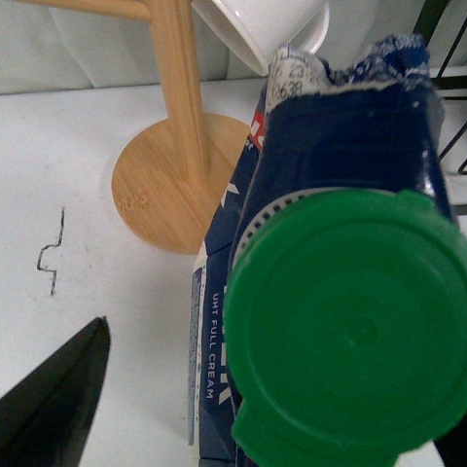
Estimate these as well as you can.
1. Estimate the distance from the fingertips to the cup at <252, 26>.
13.6 centimeters
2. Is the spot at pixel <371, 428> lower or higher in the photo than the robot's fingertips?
lower
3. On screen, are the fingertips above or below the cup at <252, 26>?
below
